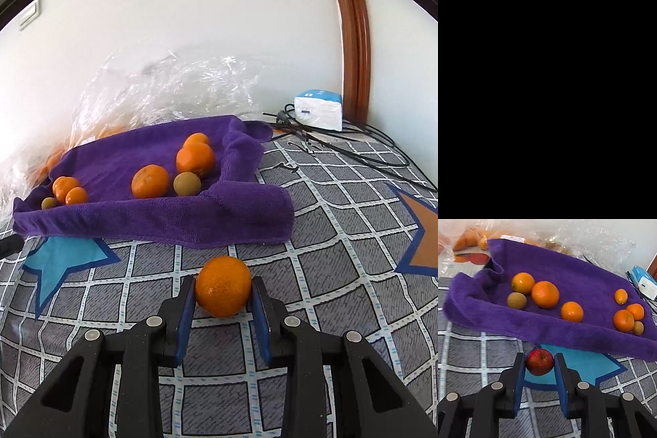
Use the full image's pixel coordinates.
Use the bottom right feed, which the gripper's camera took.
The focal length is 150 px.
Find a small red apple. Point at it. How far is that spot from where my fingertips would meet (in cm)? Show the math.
Where the fingertips would meet: pixel (539, 358), depth ≈ 13.1 cm
Small red apple: pixel (539, 361), depth ≈ 10.9 cm
Ahead = object depth − fingertip depth = 10.9 − 13.1 = -2.2 cm
Right of the fingertips ≈ 0.0 cm
Down from the fingertips ≈ -0.3 cm
Total distance = √(ahead² + right² + down²) = √((-2.2)² + 0.0² + (-0.3)²) = 2.2 cm
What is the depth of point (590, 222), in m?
0.343
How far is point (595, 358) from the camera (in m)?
0.188
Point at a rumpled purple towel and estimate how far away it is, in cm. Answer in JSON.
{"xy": [566, 327], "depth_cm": 16.3}
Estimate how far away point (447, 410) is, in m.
0.052
